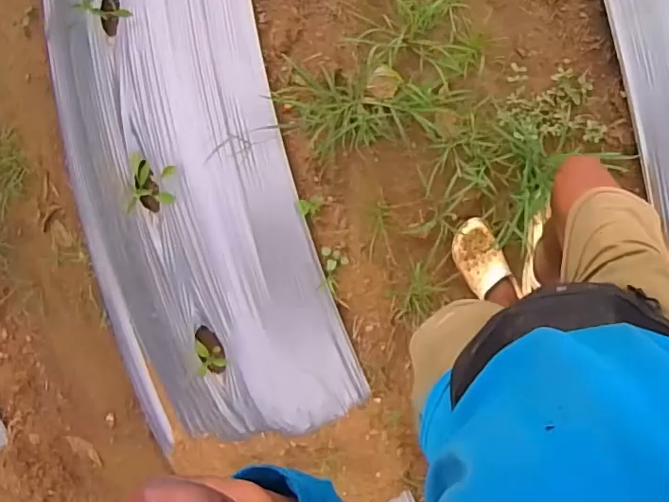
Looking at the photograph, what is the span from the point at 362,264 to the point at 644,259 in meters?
0.836

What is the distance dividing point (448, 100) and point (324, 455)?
89.5cm

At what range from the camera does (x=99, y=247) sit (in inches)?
56.80

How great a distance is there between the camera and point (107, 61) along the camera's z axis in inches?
48.59

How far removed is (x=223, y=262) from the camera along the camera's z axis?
1269mm

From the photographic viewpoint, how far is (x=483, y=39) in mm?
1231

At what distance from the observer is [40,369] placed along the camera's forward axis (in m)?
1.722

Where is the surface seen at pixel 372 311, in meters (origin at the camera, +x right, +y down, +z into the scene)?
(0.088, 0.143, 1.384)

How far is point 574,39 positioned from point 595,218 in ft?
2.278

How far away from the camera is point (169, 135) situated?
122.9cm

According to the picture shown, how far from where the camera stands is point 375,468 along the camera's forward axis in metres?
1.375

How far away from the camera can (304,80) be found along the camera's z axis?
130.5cm

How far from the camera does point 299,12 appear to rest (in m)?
1.292

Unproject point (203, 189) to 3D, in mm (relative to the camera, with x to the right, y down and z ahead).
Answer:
(-294, -125, 1256)

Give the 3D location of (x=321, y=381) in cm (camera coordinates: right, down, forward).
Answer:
(-4.0, 29.5, 131.8)
